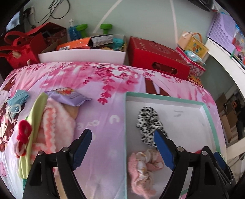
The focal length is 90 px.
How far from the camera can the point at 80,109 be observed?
7.64 inches

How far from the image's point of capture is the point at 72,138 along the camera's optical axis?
0.15 meters

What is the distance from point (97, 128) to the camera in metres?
0.18

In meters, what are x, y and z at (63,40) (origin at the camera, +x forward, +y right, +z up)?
(0.416, -0.388, 0.429)

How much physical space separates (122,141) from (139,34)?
2.054ft

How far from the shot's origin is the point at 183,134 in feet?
0.64

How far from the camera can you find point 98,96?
22.1 cm

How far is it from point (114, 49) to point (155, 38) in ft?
1.07

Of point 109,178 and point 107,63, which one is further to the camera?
point 107,63

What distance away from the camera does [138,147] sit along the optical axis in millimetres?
168

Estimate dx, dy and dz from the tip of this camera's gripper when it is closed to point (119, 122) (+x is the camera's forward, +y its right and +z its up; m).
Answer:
(0.064, -0.005, -0.001)

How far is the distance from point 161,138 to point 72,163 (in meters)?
0.09

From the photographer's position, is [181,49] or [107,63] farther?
[181,49]

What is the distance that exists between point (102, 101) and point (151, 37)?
1.903ft

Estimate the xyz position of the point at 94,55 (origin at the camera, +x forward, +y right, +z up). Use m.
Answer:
(0.306, -0.103, 0.186)

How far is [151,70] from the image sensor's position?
13.08 inches

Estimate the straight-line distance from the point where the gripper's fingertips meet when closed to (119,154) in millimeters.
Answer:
61

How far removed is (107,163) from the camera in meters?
0.14

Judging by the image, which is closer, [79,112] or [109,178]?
[109,178]

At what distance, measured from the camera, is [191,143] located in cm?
18.2

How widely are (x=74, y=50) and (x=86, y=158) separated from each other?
356 millimetres

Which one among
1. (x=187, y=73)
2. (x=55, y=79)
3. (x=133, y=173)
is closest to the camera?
(x=133, y=173)

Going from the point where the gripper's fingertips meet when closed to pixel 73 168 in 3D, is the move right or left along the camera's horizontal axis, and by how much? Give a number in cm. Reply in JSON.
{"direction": "left", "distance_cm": 3.8}

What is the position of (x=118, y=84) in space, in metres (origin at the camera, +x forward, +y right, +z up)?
(0.254, -0.011, 0.056)

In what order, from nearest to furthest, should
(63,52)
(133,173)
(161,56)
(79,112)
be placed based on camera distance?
(133,173) → (79,112) → (63,52) → (161,56)

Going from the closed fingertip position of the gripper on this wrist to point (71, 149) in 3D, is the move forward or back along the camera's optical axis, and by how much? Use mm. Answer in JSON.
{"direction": "back", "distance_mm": 63}

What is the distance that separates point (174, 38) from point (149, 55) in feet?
1.22
